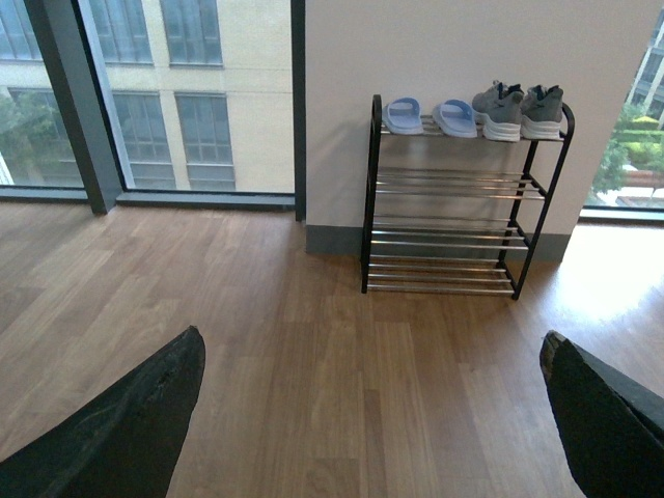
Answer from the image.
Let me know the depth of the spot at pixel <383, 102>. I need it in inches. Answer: Roughly 43.5 inches.
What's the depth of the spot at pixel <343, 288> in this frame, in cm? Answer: About 126.3 centimetres.
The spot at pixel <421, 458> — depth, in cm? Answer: It's about 82.1 centimetres away.
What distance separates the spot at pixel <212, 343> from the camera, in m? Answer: It's about 1.086 metres away.
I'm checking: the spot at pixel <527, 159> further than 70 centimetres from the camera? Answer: Yes
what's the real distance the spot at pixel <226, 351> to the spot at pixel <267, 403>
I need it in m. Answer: I get 0.200 metres.
